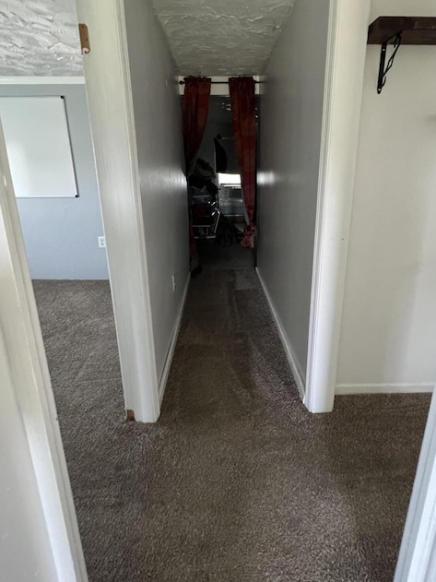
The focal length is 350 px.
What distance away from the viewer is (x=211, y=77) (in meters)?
3.22

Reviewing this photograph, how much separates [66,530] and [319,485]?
3.31 ft

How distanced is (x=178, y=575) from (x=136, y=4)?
2.16m

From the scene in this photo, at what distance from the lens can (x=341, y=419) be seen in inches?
69.7

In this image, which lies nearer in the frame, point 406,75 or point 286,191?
point 406,75

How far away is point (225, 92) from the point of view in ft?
10.8

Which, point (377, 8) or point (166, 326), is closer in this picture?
point (377, 8)

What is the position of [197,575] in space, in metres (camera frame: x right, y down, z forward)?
(-0.06, 0.89, 1.19)

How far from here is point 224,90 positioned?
10.8 ft

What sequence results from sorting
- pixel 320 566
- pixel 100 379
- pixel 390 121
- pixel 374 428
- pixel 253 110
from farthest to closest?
pixel 253 110, pixel 100 379, pixel 374 428, pixel 390 121, pixel 320 566

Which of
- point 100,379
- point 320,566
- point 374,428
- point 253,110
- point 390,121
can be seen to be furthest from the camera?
point 253,110

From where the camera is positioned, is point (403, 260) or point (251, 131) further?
point (251, 131)

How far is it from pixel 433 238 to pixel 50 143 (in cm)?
340

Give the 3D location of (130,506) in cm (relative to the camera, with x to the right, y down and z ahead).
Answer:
(-32, 80, 141)

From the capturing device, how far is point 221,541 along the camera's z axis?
127cm

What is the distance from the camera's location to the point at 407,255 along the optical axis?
1630 millimetres

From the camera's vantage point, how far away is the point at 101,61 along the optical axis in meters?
1.22

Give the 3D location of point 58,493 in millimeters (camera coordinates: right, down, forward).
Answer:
(-319, 404, 761)

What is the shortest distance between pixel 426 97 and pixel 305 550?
70.7 inches

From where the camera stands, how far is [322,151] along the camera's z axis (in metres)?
1.37

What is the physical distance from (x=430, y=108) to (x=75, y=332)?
265 centimetres

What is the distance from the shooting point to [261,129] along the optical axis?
316 cm

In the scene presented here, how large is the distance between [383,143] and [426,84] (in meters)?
0.28
